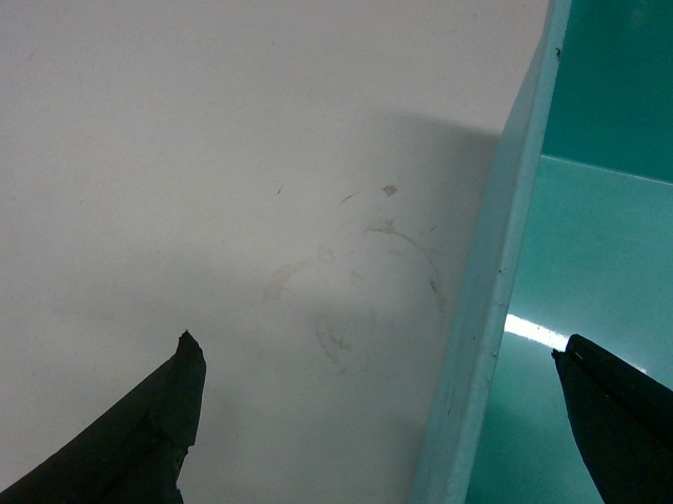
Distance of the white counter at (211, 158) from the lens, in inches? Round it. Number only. 8
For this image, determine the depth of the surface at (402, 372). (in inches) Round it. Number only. 7
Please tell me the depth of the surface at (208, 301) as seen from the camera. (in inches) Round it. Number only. 7
